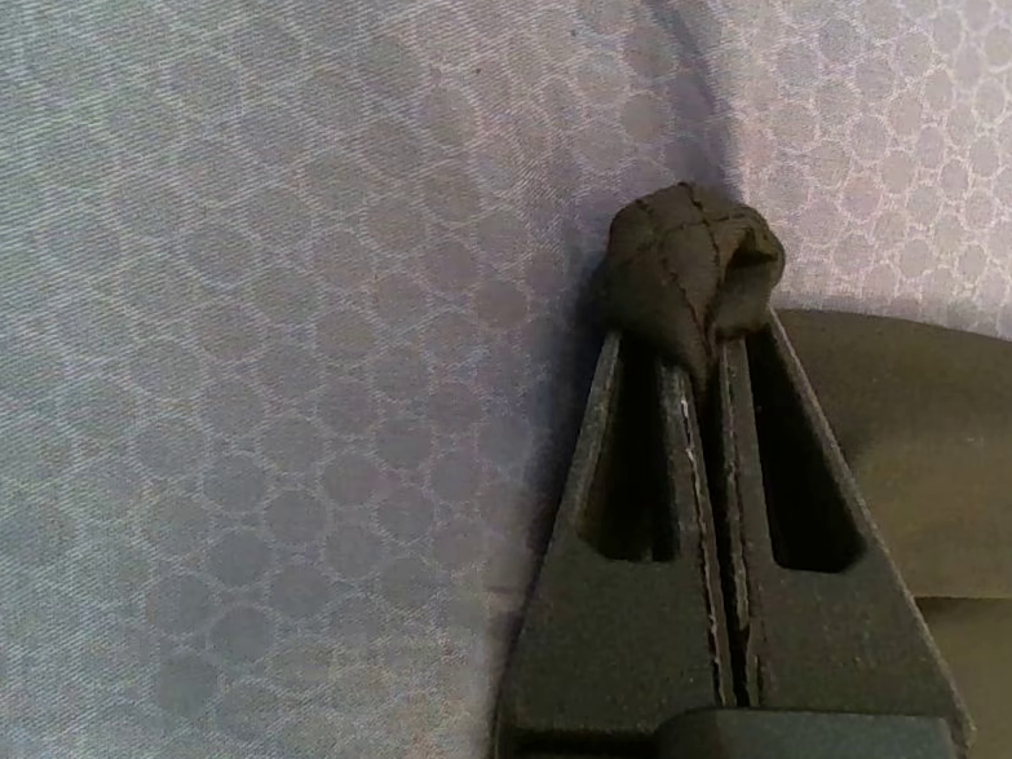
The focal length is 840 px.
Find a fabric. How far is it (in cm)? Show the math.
Position in the image: (693, 260)
Opposite edges: (615, 217), (761, 327)
Size in pixels = sqrt((761 - 615)^2 + (327 - 217)^2) = 183 px
Actual size ≈ 2.4 cm
Depth = focal length * actual size / size in pixels = 840 * 2.4 / 183 = 11.0 cm
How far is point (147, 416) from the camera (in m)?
0.095
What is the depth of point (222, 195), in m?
0.094
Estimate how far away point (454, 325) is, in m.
0.107
